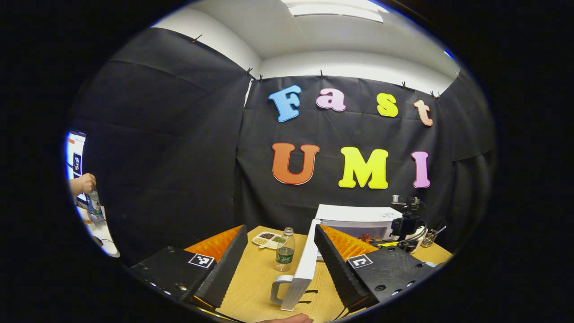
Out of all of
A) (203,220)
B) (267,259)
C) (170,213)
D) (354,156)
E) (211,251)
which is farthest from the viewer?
(354,156)

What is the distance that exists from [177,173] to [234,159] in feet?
1.30

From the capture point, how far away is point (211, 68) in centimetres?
67.6

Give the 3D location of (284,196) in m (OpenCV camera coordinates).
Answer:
(-0.008, 0.229, 0.849)

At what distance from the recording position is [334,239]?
104 mm

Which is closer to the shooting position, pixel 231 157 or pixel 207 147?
pixel 207 147

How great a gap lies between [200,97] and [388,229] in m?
1.16

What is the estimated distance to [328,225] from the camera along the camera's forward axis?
41.4 centimetres

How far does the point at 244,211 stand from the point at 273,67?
1.90 meters

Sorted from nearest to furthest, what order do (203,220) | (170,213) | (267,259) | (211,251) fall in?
1. (211,251)
2. (267,259)
3. (170,213)
4. (203,220)

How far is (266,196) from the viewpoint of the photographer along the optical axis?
857 mm

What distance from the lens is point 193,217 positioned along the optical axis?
637 millimetres

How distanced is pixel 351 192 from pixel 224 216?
81.6cm

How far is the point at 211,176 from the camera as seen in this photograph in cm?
75.8

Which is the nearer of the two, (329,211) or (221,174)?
(329,211)

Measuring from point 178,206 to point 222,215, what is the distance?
0.970 feet

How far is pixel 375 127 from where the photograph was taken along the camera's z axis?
0.82 metres

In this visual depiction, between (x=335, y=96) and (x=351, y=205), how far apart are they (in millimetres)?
869

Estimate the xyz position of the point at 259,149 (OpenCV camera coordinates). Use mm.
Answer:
(-170, -106, 919)

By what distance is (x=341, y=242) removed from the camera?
0.322 feet

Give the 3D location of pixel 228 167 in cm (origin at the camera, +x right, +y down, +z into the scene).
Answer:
(-36.1, 2.6, 85.7)

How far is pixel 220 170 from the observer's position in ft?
2.64
